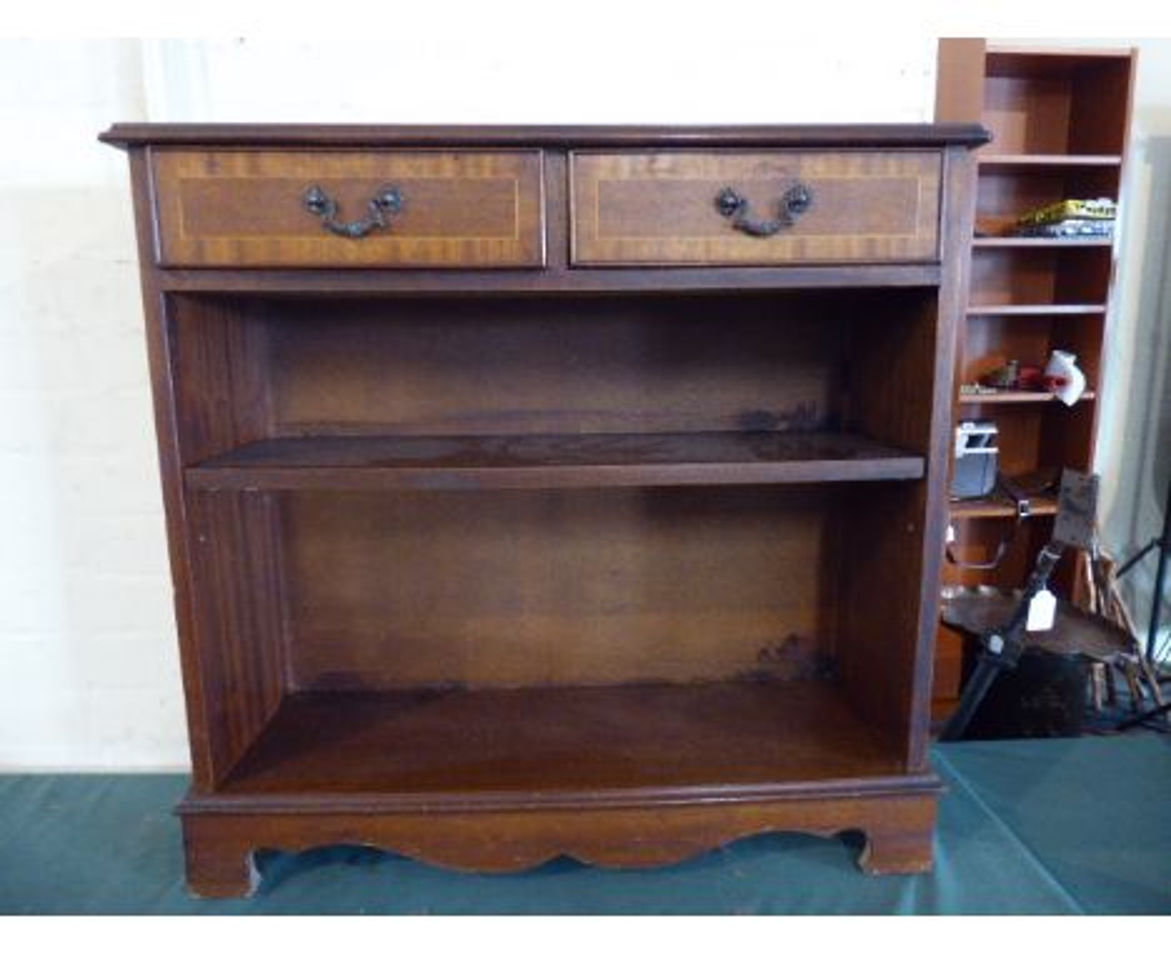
Operator: What would the wooden base plinth measure tip to tip, in inches? No need to be exact. Answer in a sentence.
Robot: The estimate for the length of the wooden base plinth is 31in.
Operator: Planning a pinch grasp: is the mahogany bookcase at (554, 486) narrower than the 20in finger gap? Write 1 for yes and 0 for no.
Robot: 0
Operator: At what distance from the camera does the bookcase top surface appear, in inches? No need to be exact. Answer in a sentence.
Robot: The depth at the bookcase top surface is 37in.
